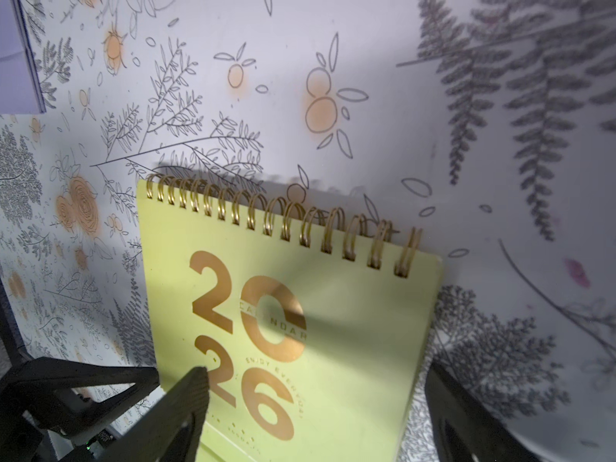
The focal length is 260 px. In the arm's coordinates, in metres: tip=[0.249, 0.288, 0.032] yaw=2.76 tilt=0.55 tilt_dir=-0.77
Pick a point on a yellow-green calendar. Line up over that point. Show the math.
Yellow-green calendar: at (287, 300)
Spot straight below the gripper: (326, 362)
Offset right in the image ≈ -0.018 m
Offset up in the image ≈ 0.021 m
Image right, in the arm's axes = (cos(yaw), sin(yaw)) = (cos(2.76), sin(2.76)) = (-0.928, 0.372)
Image up, in the arm's axes = (-sin(yaw), cos(yaw)) = (-0.372, -0.928)
Move = offset right × image right + offset up × image up = -0.018 × (-0.928, 0.372) + 0.021 × (-0.372, -0.928) = (0.009, -0.026) m
Goal = tip + move = (0.249, 0.288) + (0.009, -0.026) = (0.258, 0.262) m
Distance to move = √(0.009² + (-0.026)²) = 0.028 m
Lined up already (within 0.02 m)? 0.028 ≥ 0.02, so no
